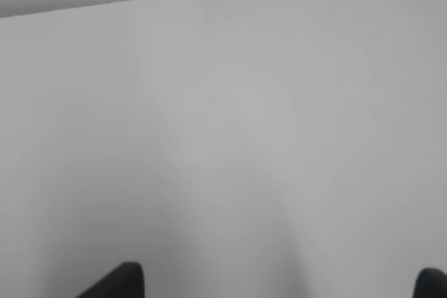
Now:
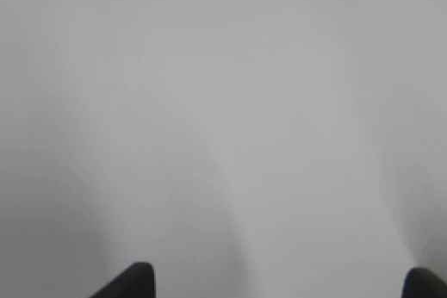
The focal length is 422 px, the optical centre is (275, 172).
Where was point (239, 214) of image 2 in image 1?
[338, 209]
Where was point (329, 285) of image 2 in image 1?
hidden
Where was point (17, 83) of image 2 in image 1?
[122, 87]
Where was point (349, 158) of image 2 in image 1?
out of view
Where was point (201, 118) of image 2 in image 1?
[294, 114]
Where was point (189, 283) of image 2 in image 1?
[290, 279]
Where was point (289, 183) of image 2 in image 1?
[391, 178]
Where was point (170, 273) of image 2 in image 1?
[269, 267]
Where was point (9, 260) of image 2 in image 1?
[115, 250]
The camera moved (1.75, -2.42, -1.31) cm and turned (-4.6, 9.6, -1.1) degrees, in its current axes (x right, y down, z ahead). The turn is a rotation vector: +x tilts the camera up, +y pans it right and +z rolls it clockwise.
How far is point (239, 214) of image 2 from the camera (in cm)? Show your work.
In image 1: (338, 209)
Lens distortion: small
With the camera's turn undone = (338, 209) rotated by (4.6, -9.6, 1.1) degrees = (266, 175)
Parallax in y = 175 - 214 = -39 px
Pixels from centre = 175 - 172 = 3 px
Depth = (focal length × move down - pixels from centre × move ahead) / parallax = (422 × (-2.42) - 3 × (-1.31)) / (-39) = (-1021.24 - (-3.93)) / (-39) = -1017.31 / (-39) = 26.1 cm
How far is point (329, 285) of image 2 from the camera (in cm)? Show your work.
In image 1: hidden, so can't triangulate
Depth by eye ≈ 25.4 cm
